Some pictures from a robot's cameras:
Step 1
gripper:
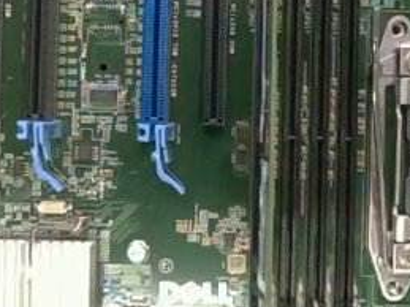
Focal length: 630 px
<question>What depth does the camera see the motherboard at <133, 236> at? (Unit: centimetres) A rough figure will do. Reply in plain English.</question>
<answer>Close to 23 centimeters.</answer>
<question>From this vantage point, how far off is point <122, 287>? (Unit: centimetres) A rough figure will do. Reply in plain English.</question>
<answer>Maybe 23 centimeters.</answer>
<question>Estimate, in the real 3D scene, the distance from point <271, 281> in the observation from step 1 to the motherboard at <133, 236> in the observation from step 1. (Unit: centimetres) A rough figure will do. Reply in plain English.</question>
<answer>5 centimeters</answer>
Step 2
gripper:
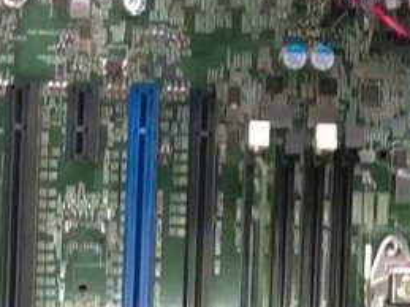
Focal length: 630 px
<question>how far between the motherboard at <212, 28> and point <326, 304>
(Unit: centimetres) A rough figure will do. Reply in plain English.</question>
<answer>The distance is about 10 centimeters.</answer>
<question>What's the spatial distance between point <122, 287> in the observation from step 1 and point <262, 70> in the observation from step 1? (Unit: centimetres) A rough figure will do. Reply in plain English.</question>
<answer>They're about 9 centimeters apart.</answer>
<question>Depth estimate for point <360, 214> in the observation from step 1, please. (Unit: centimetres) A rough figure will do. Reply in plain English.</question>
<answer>It's about 23 centimeters away.</answer>
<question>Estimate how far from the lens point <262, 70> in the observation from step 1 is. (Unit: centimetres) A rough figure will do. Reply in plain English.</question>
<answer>Roughly 22 centimeters.</answer>
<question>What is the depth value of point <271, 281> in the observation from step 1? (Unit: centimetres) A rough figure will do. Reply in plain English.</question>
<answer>It's 23 centimeters away.</answer>
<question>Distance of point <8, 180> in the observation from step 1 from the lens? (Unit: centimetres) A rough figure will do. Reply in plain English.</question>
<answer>Roughly 23 centimeters.</answer>
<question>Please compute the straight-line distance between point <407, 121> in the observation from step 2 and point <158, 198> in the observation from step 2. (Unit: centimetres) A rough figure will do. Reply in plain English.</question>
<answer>approx 9 centimeters</answer>
